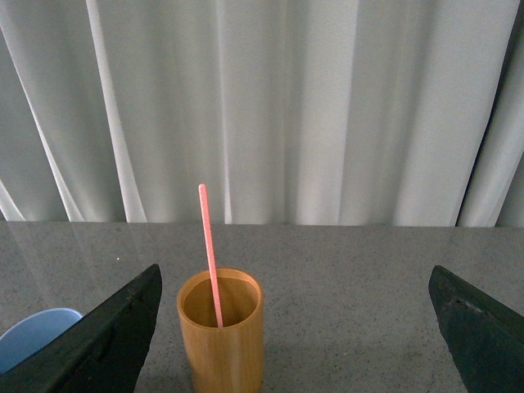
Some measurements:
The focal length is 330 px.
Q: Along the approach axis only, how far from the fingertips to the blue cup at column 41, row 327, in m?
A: The blue cup at column 41, row 327: 0.140 m.
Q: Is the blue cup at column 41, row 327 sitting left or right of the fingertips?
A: Left, judging by the image.
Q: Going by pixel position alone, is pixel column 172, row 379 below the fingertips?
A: Yes.
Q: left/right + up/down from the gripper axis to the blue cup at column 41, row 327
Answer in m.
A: The gripper should go 0.231 m to the left and 0.204 m down.
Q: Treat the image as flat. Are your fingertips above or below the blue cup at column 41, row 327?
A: In the image, the fingertips are above the blue cup at column 41, row 327.
